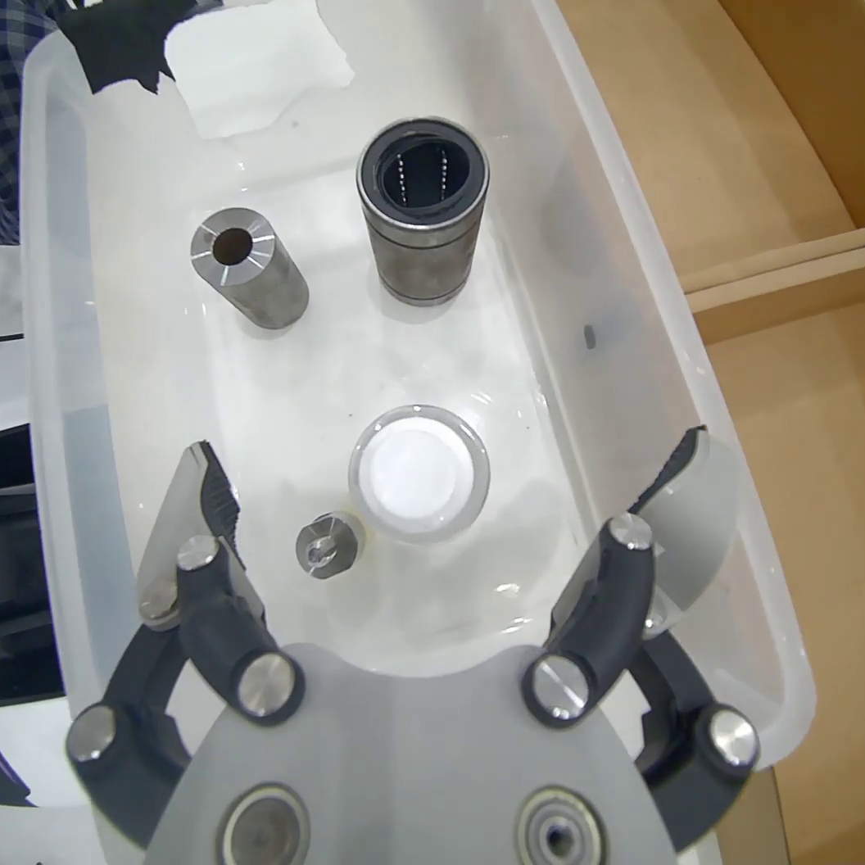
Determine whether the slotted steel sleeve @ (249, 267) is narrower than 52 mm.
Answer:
yep
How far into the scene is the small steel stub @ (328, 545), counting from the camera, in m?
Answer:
0.150 m
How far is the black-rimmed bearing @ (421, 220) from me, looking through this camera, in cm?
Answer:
14.7 cm
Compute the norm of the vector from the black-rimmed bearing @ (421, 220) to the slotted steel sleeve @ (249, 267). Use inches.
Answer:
3.0 in
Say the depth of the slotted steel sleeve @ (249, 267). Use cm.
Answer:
16.6 cm
